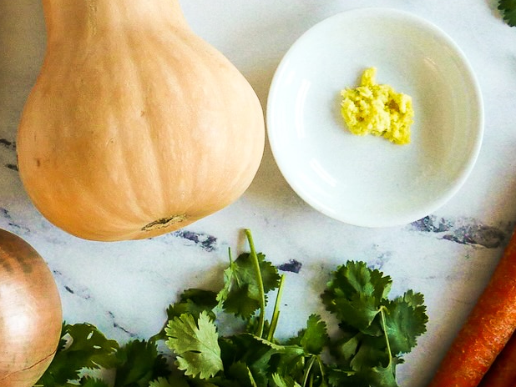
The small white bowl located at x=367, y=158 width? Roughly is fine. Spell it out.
ten centimetres
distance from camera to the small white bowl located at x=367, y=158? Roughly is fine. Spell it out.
forty-seven centimetres
